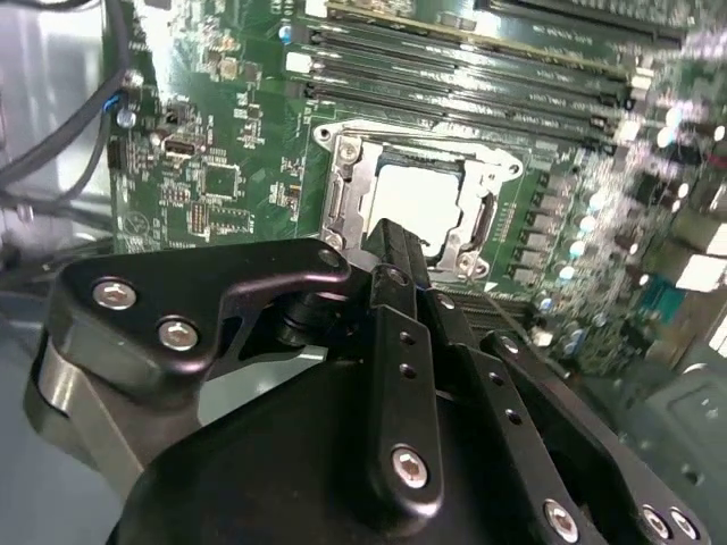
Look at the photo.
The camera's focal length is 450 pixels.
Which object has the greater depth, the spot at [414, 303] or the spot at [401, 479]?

the spot at [414, 303]

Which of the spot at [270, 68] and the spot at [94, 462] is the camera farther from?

the spot at [270, 68]

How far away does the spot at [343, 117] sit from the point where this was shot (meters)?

around 0.208m

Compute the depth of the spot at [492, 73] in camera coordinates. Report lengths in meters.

around 0.202m

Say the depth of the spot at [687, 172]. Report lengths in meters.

around 0.226m

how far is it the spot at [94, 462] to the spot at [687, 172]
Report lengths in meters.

around 0.272m

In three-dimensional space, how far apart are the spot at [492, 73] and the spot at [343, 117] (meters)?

around 0.070m

